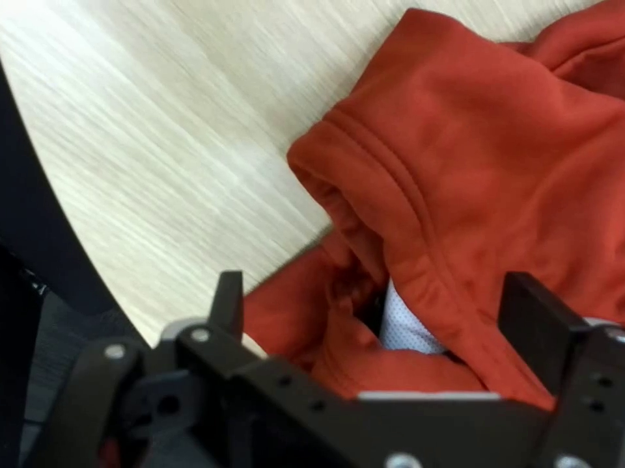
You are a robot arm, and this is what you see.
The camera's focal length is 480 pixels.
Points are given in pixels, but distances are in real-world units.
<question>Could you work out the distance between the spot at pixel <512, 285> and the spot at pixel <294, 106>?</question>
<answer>5.7in</answer>
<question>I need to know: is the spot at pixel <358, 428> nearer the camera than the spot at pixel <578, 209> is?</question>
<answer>yes</answer>
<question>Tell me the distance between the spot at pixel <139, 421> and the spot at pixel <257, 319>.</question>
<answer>5.8in</answer>
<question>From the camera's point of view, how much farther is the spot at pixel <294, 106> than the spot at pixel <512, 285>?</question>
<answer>3.7in</answer>
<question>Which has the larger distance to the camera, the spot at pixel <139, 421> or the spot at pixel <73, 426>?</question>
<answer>the spot at pixel <139, 421></answer>
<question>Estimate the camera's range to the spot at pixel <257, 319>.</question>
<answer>10.1in</answer>
